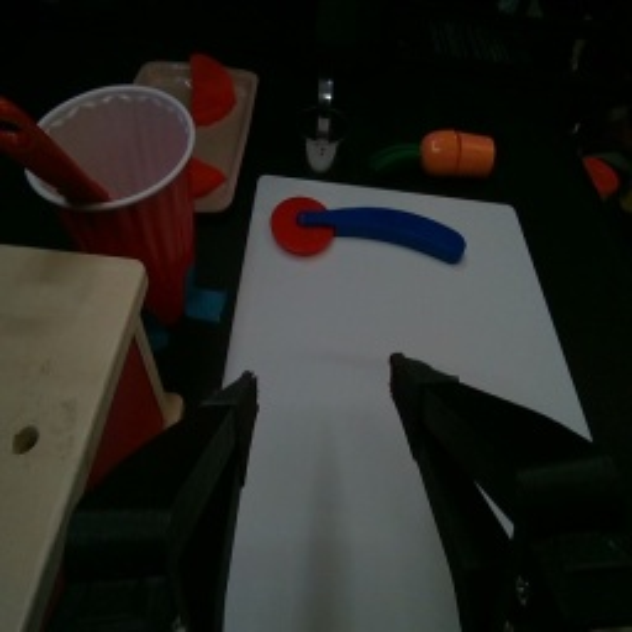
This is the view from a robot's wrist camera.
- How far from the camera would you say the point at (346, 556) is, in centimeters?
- 22.2 centimeters
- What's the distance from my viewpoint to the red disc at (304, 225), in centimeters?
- 34.2 centimeters
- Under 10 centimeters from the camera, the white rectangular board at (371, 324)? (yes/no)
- No
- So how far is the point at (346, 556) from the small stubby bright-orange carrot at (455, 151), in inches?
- 11.8 inches
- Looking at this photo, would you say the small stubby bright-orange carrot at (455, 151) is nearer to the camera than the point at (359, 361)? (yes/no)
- No
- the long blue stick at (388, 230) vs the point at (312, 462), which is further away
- The long blue stick at (388, 230)
